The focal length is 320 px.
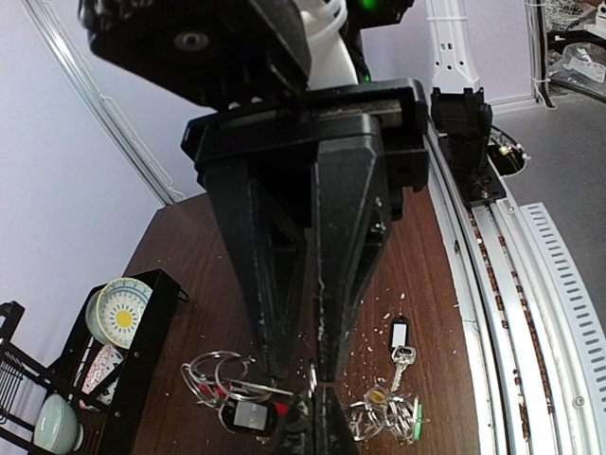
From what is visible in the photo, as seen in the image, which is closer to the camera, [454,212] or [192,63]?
[192,63]

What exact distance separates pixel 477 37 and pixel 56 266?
995 millimetres

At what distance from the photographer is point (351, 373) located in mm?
336

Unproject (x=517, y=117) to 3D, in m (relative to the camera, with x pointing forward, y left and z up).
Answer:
(0.527, -0.419, 0.244)

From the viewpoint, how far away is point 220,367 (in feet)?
1.330

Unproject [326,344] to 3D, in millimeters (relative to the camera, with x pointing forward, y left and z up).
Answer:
(93, -4, -33)

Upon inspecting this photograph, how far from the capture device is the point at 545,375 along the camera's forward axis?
244 mm

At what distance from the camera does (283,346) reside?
10.8 cm

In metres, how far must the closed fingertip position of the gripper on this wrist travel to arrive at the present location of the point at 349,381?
0.265

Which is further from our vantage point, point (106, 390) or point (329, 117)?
point (106, 390)

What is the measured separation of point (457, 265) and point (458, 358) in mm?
126

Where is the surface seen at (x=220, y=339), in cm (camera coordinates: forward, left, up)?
(44.2, 13.7, -15.2)

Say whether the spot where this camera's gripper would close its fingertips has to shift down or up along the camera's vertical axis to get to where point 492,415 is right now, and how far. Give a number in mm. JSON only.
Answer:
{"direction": "down", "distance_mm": 124}

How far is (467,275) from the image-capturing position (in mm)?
365

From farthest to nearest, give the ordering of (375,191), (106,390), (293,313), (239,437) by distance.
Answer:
(106,390) → (239,437) → (293,313) → (375,191)

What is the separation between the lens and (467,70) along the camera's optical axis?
34.1cm

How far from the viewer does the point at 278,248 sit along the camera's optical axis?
0.140m

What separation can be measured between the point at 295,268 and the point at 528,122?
2.023 feet

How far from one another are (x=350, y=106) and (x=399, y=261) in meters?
0.341

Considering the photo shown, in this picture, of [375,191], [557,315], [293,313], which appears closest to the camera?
[375,191]

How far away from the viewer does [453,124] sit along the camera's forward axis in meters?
0.399

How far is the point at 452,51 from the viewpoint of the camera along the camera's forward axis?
13.37 inches

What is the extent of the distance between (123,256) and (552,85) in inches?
44.17

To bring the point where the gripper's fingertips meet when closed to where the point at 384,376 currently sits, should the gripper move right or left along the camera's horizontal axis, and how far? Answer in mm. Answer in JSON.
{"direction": "right", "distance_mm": 78}

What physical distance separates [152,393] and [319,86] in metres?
0.490

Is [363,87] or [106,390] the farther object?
[106,390]

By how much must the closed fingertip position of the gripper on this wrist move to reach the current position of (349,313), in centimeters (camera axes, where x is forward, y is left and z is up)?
(0.9, -1.1, 2.7)
